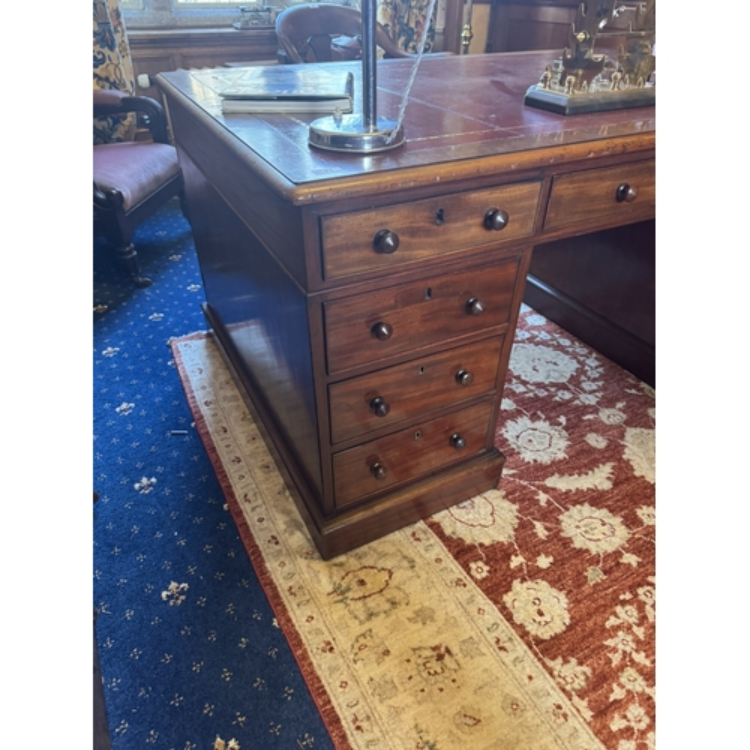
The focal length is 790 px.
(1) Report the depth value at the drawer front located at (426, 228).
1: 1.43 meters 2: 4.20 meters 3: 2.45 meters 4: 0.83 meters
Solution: 1
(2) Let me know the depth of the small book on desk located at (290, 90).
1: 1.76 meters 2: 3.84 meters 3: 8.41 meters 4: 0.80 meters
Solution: 1
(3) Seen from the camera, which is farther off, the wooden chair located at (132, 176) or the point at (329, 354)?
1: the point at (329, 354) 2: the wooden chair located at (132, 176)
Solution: 2
